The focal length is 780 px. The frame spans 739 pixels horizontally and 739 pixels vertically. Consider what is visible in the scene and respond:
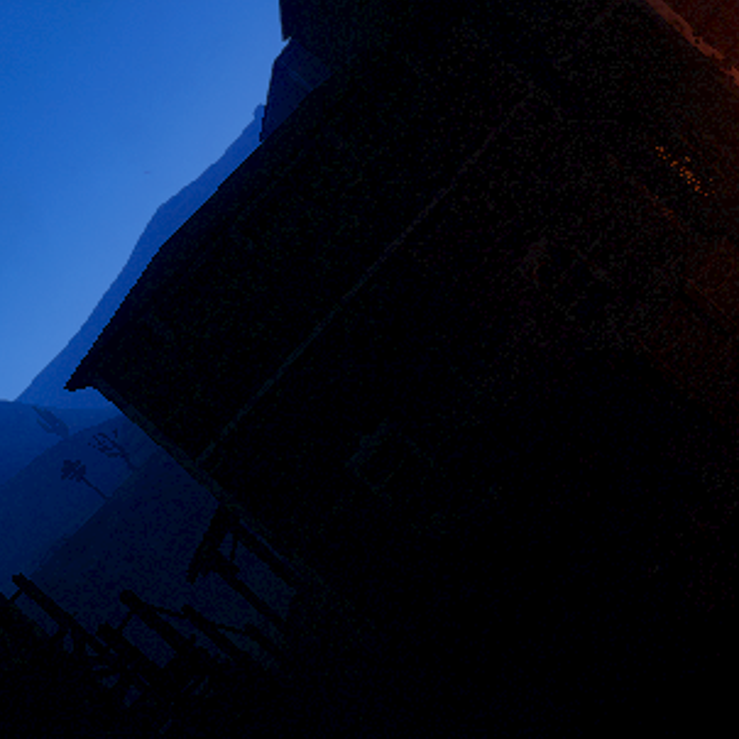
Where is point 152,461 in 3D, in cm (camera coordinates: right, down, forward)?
(-1217, 493, 4567)

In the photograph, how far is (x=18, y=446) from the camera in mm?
82046

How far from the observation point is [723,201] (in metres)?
12.0

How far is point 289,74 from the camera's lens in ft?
101

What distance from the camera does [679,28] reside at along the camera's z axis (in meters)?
9.31

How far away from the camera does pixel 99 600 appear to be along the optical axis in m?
34.6

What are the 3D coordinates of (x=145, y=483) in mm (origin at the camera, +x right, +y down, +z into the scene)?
(-11890, 5819, 43353)

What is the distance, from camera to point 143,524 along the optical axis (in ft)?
128

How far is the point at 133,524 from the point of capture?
129 feet

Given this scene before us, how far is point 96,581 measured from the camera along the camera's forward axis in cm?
3573

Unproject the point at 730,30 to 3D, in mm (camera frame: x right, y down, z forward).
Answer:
(4627, -4337, 9400)

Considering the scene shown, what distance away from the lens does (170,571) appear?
118 feet
